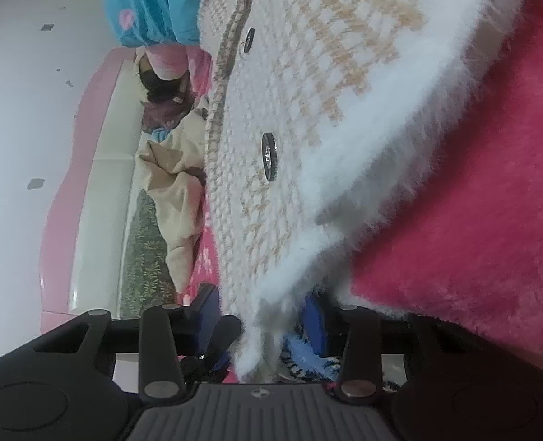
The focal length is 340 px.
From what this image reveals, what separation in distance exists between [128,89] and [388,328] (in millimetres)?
1608

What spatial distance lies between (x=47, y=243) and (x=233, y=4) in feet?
3.899

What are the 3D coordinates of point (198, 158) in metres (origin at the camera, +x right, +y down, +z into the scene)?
(-0.138, -0.118, 0.630)

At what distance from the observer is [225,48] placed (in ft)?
1.318

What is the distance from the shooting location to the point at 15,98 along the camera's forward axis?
1.302 m

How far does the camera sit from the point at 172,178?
0.644 metres

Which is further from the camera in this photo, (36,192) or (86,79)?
(86,79)

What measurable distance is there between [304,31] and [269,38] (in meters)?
0.085

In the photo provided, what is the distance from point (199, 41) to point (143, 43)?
0.329 m

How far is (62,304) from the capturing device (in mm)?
1054

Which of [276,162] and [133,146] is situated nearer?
[276,162]

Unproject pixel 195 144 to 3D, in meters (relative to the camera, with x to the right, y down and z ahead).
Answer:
(-0.148, -0.147, 0.637)

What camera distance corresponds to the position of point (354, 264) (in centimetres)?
13.3

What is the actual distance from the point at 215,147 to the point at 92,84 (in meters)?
1.416

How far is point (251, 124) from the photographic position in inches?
9.88

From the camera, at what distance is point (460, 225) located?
3.43 inches

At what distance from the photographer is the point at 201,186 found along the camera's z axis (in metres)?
0.620

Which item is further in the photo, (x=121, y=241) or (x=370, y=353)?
(x=121, y=241)

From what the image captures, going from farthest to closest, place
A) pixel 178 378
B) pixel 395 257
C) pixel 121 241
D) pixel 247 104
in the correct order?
pixel 121 241 > pixel 247 104 > pixel 395 257 > pixel 178 378

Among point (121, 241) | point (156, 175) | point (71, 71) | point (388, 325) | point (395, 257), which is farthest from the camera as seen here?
point (71, 71)

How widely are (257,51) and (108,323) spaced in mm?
251

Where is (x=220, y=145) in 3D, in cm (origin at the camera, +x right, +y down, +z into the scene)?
(-6.0, -8.9, 39.3)

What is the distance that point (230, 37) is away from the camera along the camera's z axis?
38.6 centimetres
